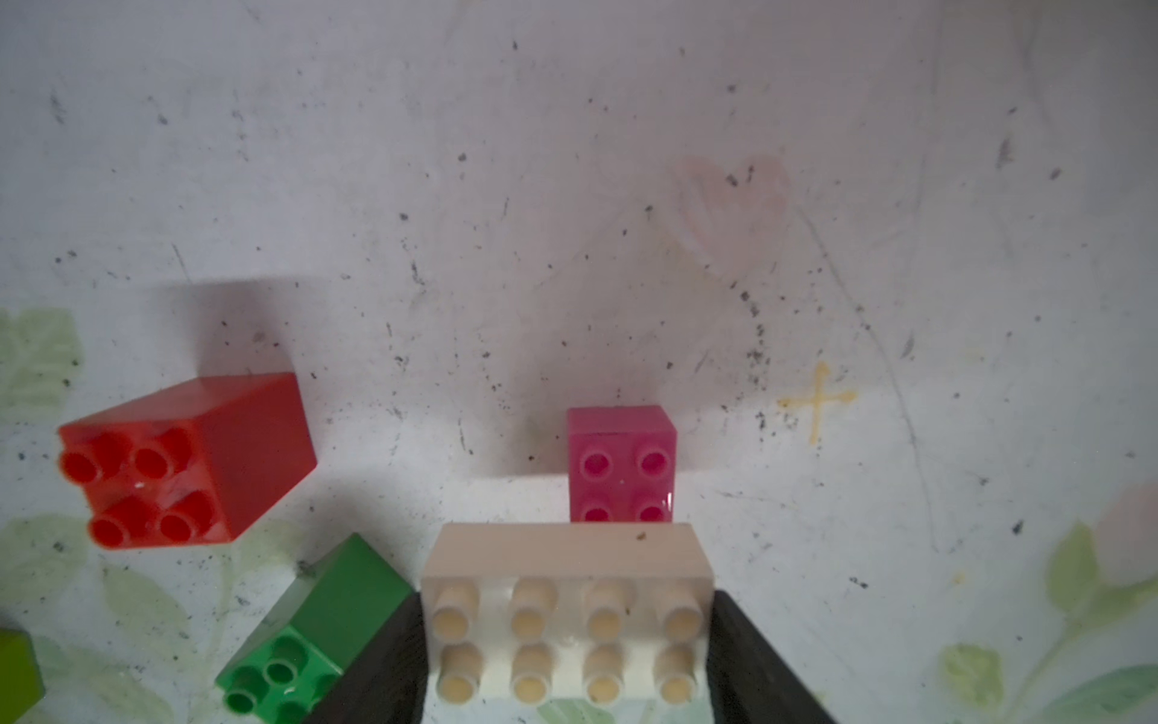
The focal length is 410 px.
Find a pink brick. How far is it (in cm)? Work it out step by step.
Position in the image: (620, 460)
Edges: (569, 463), (676, 463)
Size in the image = 676 - 569 = 107 px
Physical size ≈ 3.0 cm
Distance = focal length · physical size / size in the image = 410 · 3.0 / 107 = 11.5 cm
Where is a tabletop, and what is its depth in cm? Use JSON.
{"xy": [564, 188], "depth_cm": 11.6}
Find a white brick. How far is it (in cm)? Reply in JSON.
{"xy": [567, 617], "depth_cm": 8.7}
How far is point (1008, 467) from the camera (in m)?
0.143
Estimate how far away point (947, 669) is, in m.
0.169
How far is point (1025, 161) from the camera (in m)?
0.116
